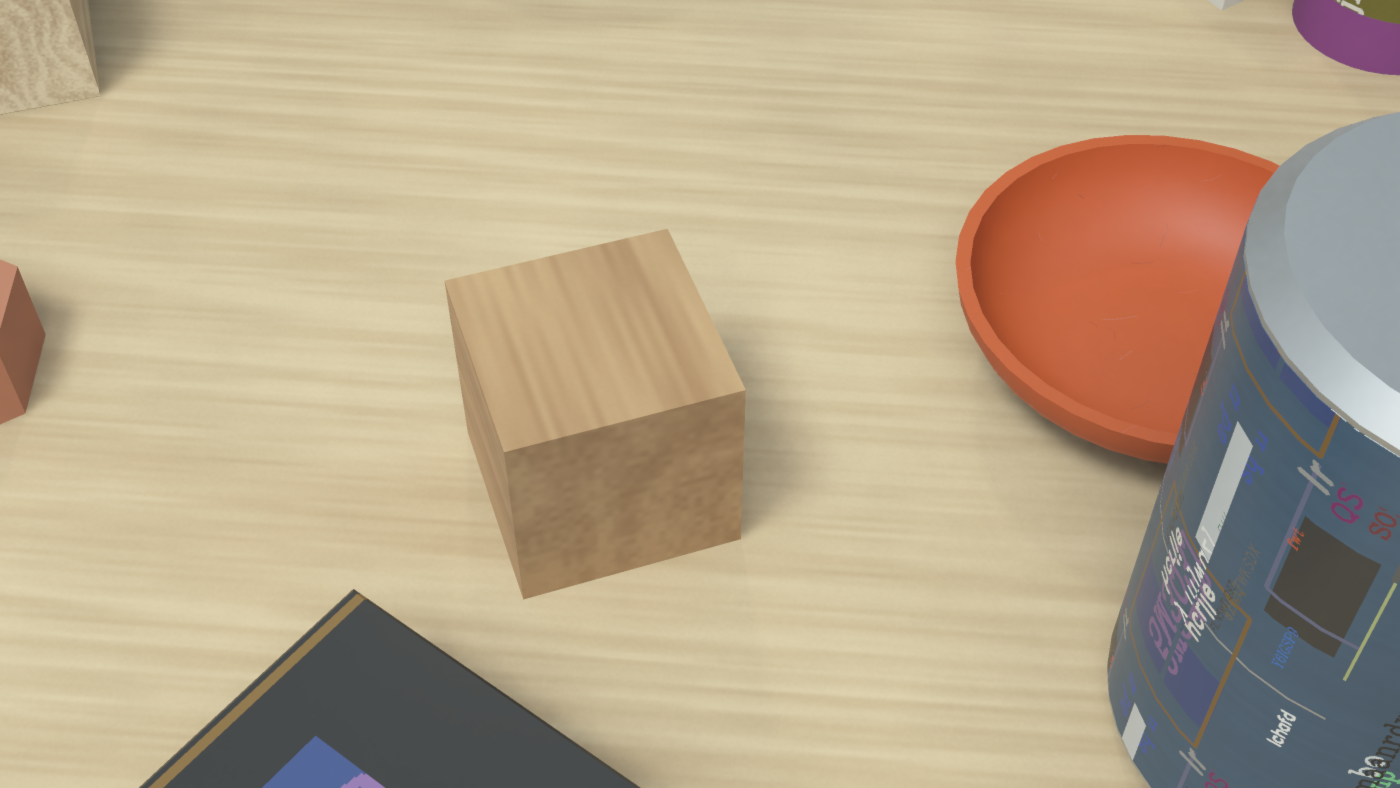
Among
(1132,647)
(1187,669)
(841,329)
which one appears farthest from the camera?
(841,329)

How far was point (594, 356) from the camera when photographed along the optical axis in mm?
300

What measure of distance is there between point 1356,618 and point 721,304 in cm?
17.2

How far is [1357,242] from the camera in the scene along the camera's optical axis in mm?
223

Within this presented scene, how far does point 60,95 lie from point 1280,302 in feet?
1.00

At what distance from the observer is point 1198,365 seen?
352mm

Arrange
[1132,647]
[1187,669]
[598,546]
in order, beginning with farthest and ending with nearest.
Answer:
[598,546], [1132,647], [1187,669]

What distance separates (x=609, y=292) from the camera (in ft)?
1.02

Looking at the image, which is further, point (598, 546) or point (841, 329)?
point (841, 329)

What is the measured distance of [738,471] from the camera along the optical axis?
31.1 centimetres

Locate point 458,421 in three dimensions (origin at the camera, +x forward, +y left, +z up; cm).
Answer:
(34.7, 4.9, -0.6)

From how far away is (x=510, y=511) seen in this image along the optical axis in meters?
0.30

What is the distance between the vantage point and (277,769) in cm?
26.3

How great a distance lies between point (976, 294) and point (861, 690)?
0.291 ft

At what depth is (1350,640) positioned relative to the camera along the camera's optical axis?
230 mm

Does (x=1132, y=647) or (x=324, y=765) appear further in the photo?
(x=1132, y=647)

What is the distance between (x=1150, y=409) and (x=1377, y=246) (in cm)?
12.4

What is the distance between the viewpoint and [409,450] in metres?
0.34

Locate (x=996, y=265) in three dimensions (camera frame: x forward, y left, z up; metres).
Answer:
(0.360, -0.062, 0.027)

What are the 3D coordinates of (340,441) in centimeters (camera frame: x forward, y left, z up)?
(34.3, 7.2, -1.0)

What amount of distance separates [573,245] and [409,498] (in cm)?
7.7

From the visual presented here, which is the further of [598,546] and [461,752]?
[598,546]

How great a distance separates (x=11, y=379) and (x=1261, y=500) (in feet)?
0.79
